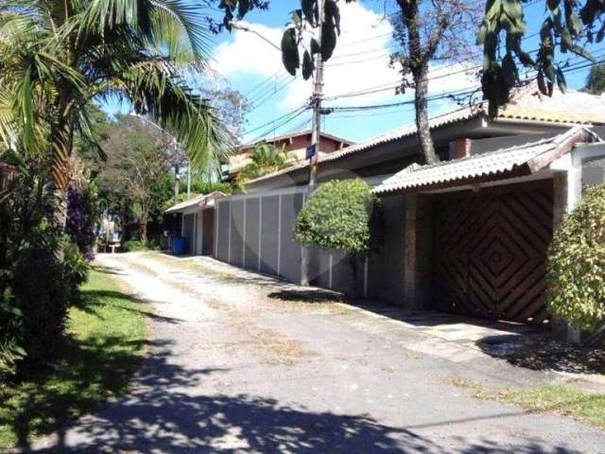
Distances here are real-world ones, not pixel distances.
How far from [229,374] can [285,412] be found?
156cm

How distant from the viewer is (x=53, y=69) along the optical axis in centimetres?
770

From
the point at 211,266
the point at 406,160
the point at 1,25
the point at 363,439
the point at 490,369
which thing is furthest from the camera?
the point at 211,266

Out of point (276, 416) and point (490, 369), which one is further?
point (490, 369)

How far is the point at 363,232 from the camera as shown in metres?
12.3

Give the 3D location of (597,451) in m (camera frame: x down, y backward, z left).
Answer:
(1.60, -4.60, -2.10)

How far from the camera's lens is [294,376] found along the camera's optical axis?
22.5ft

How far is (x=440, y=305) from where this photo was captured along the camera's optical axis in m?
12.1

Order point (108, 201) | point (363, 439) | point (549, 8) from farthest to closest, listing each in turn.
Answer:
1. point (108, 201)
2. point (363, 439)
3. point (549, 8)

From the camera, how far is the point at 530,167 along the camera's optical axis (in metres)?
8.00

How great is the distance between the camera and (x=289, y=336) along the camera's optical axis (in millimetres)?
9438

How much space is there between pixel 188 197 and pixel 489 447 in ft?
118

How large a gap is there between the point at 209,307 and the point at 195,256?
61.6 ft

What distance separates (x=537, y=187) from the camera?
31.8ft

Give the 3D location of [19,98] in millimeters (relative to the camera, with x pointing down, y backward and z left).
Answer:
(-1369, -6906, 3027)

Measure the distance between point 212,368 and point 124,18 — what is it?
4.46 m

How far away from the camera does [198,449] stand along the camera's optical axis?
15.1 ft

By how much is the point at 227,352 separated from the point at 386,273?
5.97 m

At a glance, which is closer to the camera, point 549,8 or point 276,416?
point 549,8

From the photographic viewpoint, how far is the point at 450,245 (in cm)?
1188

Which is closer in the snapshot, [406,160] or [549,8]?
[549,8]

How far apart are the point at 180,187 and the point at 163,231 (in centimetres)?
328

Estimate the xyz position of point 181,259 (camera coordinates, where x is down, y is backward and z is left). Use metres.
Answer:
(1.48, -29.25, 5.46)
